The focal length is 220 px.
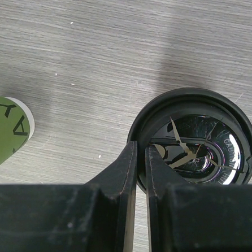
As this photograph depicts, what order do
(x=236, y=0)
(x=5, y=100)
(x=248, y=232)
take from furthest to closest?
(x=5, y=100), (x=236, y=0), (x=248, y=232)

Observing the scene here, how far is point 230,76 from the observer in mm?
221

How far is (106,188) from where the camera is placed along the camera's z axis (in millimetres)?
75

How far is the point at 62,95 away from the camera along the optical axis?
261mm

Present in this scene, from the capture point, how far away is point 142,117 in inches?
5.95

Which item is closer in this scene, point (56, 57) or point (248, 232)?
point (248, 232)

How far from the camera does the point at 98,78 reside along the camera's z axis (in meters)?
0.248

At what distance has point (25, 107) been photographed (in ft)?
0.881

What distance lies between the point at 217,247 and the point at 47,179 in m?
0.299

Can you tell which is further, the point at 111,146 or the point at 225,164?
the point at 111,146

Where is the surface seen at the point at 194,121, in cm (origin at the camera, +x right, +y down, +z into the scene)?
(4.5, -0.3, 14.1)

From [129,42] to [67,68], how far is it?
75mm

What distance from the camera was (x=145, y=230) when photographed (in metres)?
0.297

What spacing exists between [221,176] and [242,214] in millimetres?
125

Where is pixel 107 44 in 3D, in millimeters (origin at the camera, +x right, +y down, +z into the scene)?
(-19, -86, 235)

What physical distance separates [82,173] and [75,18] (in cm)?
18.1

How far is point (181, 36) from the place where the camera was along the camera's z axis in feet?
0.717

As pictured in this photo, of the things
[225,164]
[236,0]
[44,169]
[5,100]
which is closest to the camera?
[225,164]

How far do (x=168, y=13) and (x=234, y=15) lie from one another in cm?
6.4

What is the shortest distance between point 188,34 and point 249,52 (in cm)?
6.4

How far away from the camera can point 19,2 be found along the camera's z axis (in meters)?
0.239

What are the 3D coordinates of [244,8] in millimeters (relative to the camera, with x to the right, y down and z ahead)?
(114, -113, 200)

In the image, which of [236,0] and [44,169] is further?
[44,169]
